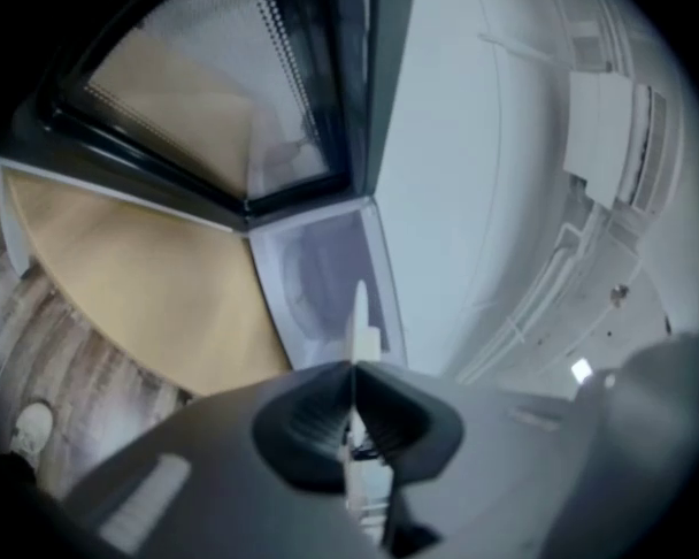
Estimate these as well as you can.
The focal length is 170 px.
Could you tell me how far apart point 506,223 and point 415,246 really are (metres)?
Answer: approximately 0.92m
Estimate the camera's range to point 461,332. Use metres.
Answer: approximately 2.35m
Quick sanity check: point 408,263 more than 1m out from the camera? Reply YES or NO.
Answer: YES
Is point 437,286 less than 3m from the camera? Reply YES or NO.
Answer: YES
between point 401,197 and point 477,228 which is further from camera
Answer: point 477,228
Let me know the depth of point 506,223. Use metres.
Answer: approximately 1.16m
